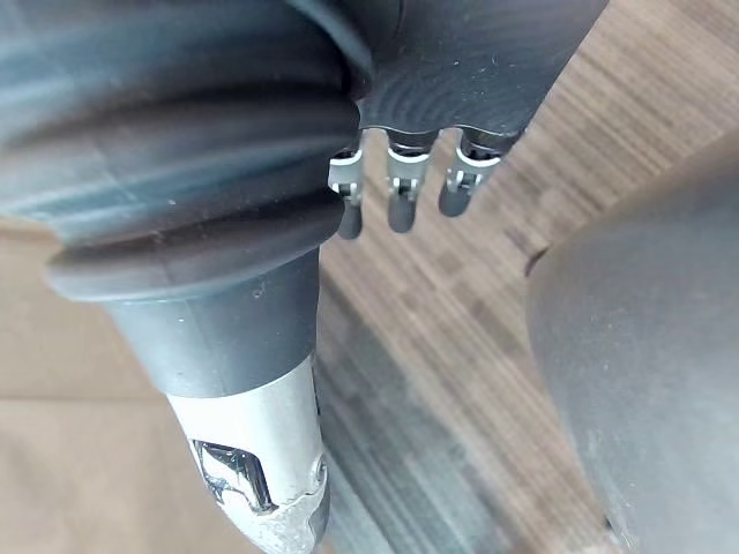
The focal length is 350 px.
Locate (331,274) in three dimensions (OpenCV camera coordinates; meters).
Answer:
(-0.054, -0.031, 0.689)

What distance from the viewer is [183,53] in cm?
4.3

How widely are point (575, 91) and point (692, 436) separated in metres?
0.565

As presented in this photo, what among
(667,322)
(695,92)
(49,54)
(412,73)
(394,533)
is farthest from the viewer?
(394,533)

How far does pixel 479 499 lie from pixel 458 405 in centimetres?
14.8

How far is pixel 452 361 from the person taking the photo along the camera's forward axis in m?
0.584

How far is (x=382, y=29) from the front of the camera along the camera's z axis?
0.211 feet

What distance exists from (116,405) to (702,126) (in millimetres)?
770

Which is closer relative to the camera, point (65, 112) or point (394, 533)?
point (65, 112)

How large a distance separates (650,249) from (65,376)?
427 millimetres

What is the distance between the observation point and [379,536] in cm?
62.3

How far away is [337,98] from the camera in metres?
0.061

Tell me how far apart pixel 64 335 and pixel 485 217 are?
1.860ft

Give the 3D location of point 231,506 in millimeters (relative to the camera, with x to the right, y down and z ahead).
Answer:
(-25, 43, 69)

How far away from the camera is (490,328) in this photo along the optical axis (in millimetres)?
561

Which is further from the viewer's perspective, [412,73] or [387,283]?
[387,283]

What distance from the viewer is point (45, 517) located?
226 mm

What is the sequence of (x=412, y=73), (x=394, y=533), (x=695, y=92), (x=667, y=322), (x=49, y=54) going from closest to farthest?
(x=49, y=54) → (x=412, y=73) → (x=667, y=322) → (x=695, y=92) → (x=394, y=533)

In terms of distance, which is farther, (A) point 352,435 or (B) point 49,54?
(A) point 352,435

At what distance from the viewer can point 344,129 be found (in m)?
0.063

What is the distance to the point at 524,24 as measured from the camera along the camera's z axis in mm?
73

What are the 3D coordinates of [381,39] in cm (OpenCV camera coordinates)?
(0.4, -4.8, 6.7)

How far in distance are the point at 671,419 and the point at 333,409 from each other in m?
0.588
